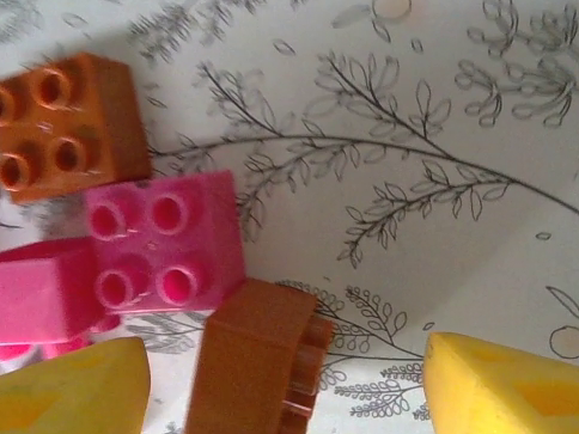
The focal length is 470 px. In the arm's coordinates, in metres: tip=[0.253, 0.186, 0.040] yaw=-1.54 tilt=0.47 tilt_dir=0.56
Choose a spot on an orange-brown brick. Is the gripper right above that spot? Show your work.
Orange-brown brick: pixel (248, 373)
Spot straight below the gripper: (287, 359)
Error right in the image: about -0.008 m
Error up in the image: about -0.003 m
Image right, in the arm's axes = (cos(yaw), sin(yaw)) = (cos(-1.54), sin(-1.54)) = (0.031, -1.000)
Image up, in the arm's axes = (-sin(yaw), cos(yaw)) = (1.000, 0.031)
Move = error right * image right + error up * image up = -0.008 * (0.031, -1.000) + (-0.003) * (1.000, 0.031) = (-0.003, 0.008) m
New position = tip + move = (0.253, 0.186) + (-0.003, 0.008) = (0.250, 0.194) m
Distance to move = sqrt((-0.003)^2 + 0.008^2) = 0.009 m
Lined up (within 0.02 m)? 0.009 < 0.02, so yes
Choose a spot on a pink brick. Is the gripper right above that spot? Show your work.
Pink brick: pixel (164, 242)
Spot straight below the gripper: (287, 359)
Error right in the image: about -0.031 m
Error up in the image: about 0.021 m
Image right, in the arm's axes = (cos(yaw), sin(yaw)) = (cos(-1.54), sin(-1.54)) = (0.031, -1.000)
Image up, in the arm's axes = (-sin(yaw), cos(yaw)) = (1.000, 0.031)
Move = error right * image right + error up * image up = -0.031 * (0.031, -1.000) + 0.021 * (1.000, 0.031) = (0.020, 0.032) m
New position = tip + move = (0.253, 0.186) + (0.020, 0.032) = (0.273, 0.218) m
Distance to move = sqrt(0.020^2 + 0.032^2) = 0.038 m
Lined up (within 0.02 m)? 0.038 >= 0.02, so no
